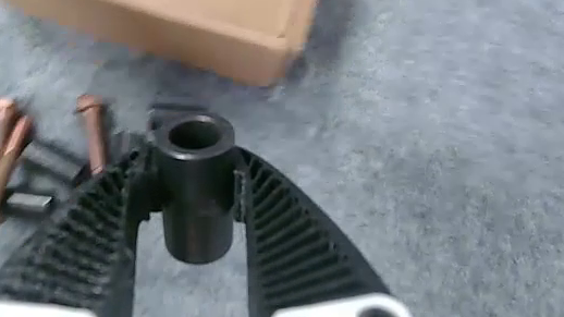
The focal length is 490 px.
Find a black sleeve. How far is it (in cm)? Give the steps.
Position in the image: (195, 186)
Opposite edges: (161, 184), (234, 181)
Span in the image = √((234 − 161)² + (184 − 181)²) = 73 px
Real span ≈ 1.9 cm
Distance from the camera = focal length × real span / span in the image = 490 × 1.9 / 73 = 12.8 cm
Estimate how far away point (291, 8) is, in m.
0.330
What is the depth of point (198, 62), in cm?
31.3
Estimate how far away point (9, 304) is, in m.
0.079
